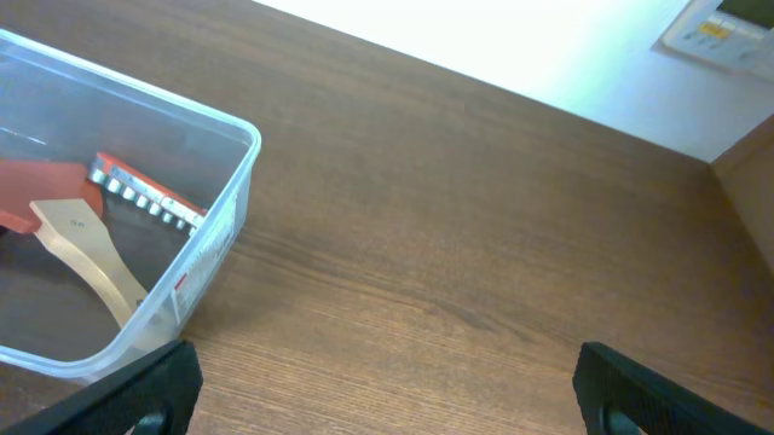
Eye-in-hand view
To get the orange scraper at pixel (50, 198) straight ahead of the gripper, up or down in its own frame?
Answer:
For pointing at the orange scraper at pixel (50, 198), the required vertical shift in the tool frame is down.
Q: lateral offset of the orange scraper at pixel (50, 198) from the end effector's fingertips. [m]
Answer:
0.245 m left to line up with the orange scraper at pixel (50, 198).
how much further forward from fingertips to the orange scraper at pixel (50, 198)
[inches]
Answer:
Around 7.5 in to go.
